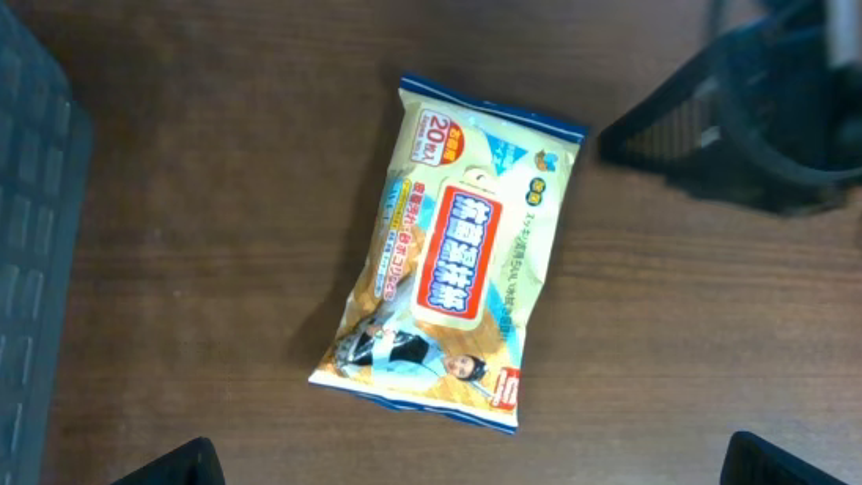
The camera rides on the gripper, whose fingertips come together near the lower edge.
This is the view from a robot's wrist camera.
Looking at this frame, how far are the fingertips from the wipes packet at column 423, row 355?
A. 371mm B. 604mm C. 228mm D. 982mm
C. 228mm
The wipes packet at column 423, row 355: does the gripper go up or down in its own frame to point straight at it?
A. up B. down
B. down
